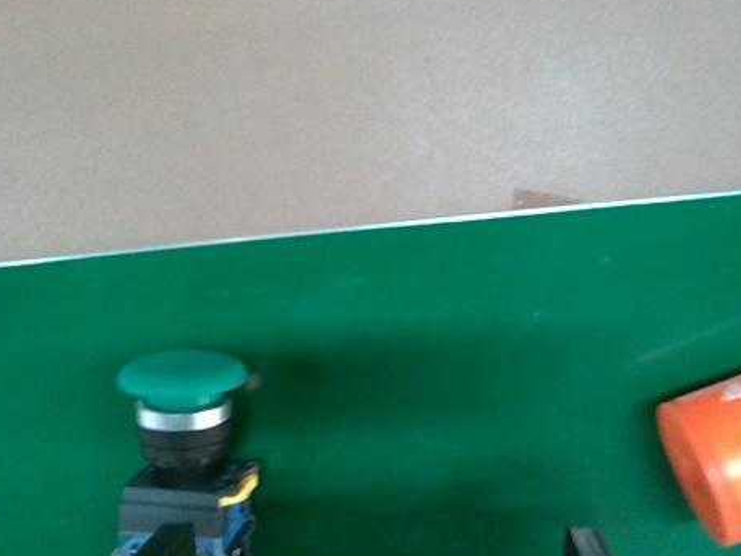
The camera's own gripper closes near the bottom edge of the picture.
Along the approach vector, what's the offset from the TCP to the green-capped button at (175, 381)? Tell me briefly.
38 millimeters more.

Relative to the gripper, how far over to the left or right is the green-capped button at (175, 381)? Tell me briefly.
Should be 68 millimeters left.

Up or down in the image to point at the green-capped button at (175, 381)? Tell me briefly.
Move the hand up.

